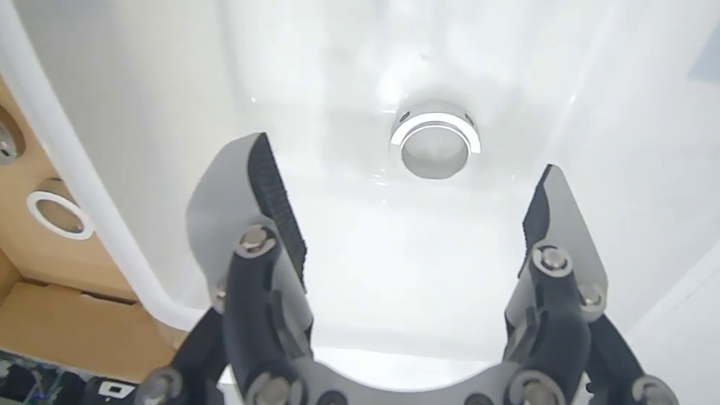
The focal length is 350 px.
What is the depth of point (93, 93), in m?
0.155
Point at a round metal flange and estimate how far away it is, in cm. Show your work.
Position in the image: (434, 140)
Endpoints: (394, 153), (475, 126)
Size in the image = sqrt((475 - 394)**2 + (153 - 126)**2) = 85 px
True size ~ 4.5 cm
Depth = focal length * true size / size in the image = 350 * 4.5 / 85 = 18.5 cm
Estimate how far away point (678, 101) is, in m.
0.173
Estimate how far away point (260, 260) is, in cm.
8.2
